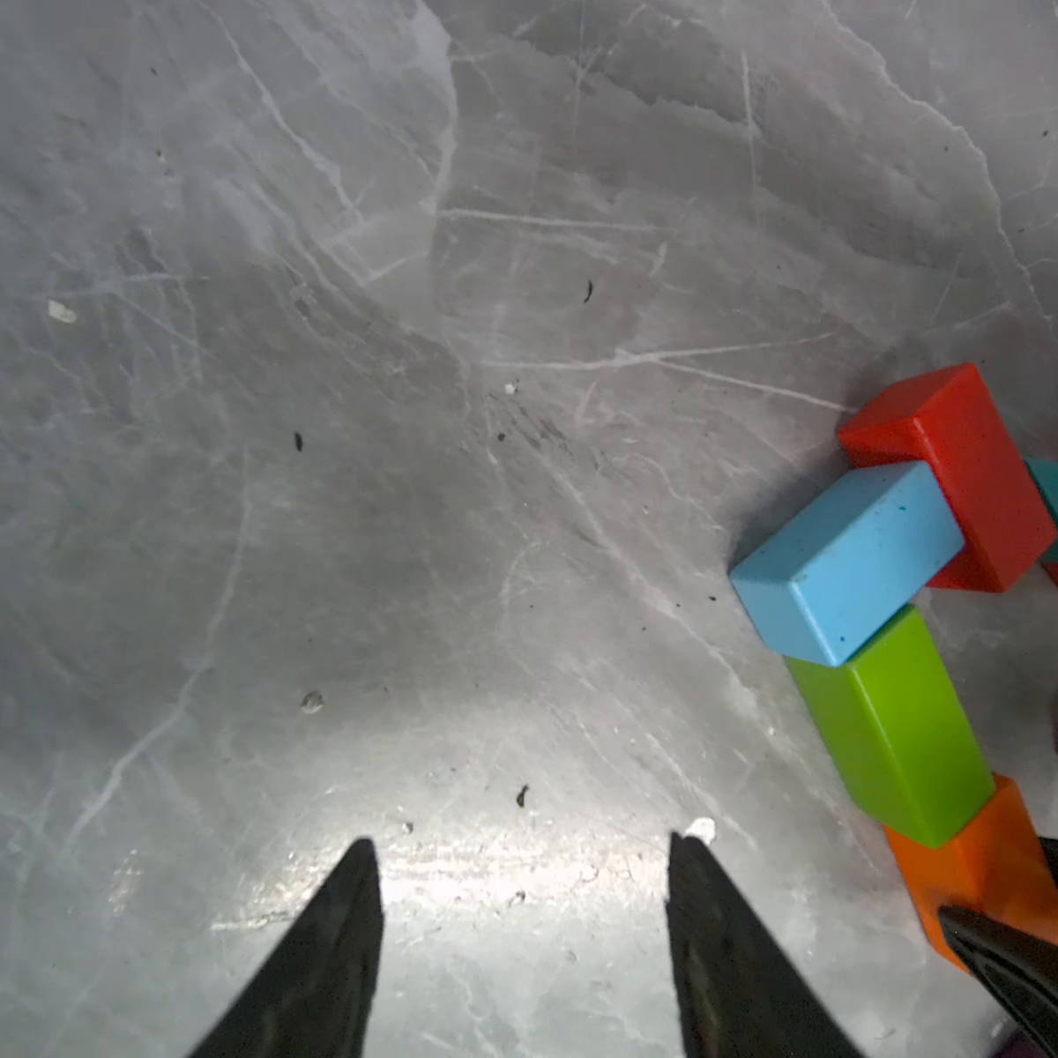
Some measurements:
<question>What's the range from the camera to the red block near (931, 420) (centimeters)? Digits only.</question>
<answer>16.9</answer>
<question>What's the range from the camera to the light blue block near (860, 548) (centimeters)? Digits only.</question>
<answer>16.3</answer>
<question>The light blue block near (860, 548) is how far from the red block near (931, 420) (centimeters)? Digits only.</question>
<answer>4.2</answer>
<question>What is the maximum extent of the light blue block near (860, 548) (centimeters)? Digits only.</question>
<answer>6.4</answer>
